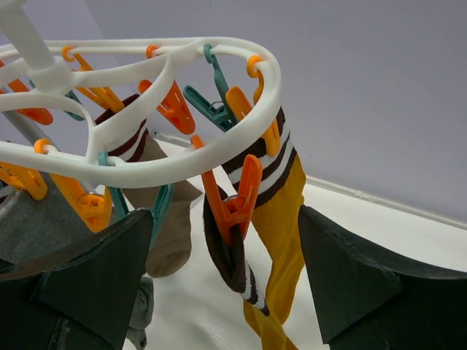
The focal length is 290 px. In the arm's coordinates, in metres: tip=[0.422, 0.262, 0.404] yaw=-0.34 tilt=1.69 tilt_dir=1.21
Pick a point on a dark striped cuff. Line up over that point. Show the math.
Dark striped cuff: pixel (228, 255)
Going straight down, the gripper lands at: (232, 237)
Offset right in the picture ≈ -0.004 m
Offset up in the picture ≈ -0.006 m
Picture right, in the arm's axes = (cos(yaw), sin(yaw)) = (cos(-0.34), sin(-0.34)) = (0.943, -0.333)
Picture up, in the arm's axes = (-sin(yaw), cos(yaw)) = (0.333, 0.943)
Move = offset right * picture right + offset up * picture up = -0.004 * (0.943, -0.333) + (-0.006) * (0.333, 0.943) = (-0.006, -0.004) m
Target = tip + move = (0.422, 0.262) + (-0.006, -0.004) = (0.416, 0.258) m
Distance to move = sqrt((-0.006)^2 + (-0.004)^2) = 0.007 m
Already lined up (within 0.02 m)? 0.007 < 0.02, so yes
